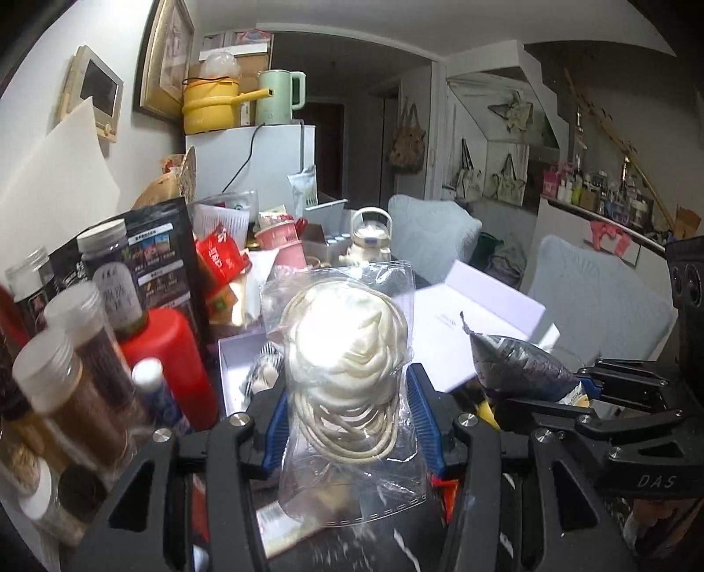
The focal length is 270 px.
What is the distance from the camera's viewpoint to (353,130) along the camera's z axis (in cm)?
330.0

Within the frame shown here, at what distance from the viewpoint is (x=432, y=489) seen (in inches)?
9.48

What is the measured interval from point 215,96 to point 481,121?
212.3 centimetres

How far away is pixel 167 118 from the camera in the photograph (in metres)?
0.62

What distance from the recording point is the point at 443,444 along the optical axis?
0.07 metres

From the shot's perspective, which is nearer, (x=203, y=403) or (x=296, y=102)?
(x=203, y=403)

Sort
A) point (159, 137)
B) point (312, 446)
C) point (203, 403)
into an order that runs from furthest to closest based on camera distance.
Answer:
1. point (159, 137)
2. point (203, 403)
3. point (312, 446)

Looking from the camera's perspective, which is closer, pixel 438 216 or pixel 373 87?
pixel 438 216

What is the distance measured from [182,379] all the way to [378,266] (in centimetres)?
25.2

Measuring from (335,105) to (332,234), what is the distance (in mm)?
3552

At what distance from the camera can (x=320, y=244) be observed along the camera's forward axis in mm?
639

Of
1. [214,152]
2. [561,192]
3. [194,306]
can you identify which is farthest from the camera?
[561,192]

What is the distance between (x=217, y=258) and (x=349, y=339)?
471 mm

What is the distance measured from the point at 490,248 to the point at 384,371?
89.75 inches

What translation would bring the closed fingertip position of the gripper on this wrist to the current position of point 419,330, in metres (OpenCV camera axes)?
(0.107, 0.016, 0.276)

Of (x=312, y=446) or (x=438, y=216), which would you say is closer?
(x=312, y=446)

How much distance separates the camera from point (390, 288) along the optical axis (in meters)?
0.14

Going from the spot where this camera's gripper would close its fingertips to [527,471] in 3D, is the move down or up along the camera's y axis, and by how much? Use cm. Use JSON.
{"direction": "down", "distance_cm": 1.8}

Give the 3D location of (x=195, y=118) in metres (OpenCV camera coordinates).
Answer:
(-0.557, -0.645, 0.692)

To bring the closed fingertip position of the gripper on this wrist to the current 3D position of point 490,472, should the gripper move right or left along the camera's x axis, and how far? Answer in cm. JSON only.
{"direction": "right", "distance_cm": 3.7}

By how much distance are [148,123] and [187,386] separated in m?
0.81

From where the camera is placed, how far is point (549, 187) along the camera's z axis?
1319 mm

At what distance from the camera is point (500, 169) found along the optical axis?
6.758 feet

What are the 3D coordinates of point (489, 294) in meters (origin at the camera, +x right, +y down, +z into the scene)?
(0.255, -0.005, 0.452)

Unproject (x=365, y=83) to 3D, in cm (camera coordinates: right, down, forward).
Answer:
(17.3, -249.5, 242.0)

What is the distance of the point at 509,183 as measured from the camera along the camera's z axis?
2.10 metres

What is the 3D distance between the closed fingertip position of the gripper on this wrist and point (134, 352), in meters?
0.23
